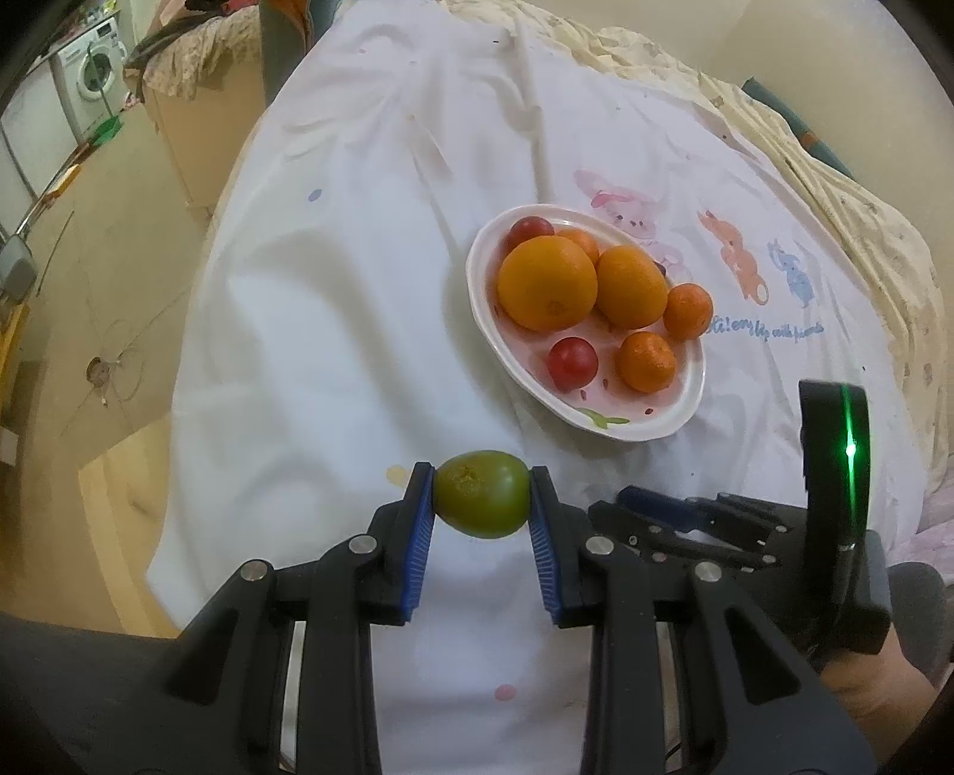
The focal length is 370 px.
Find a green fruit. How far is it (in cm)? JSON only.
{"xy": [482, 490], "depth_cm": 10.8}
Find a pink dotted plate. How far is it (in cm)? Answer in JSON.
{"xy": [607, 407], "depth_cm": 23.1}
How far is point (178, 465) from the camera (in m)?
0.157
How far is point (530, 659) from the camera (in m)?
0.148
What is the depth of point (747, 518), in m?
0.151
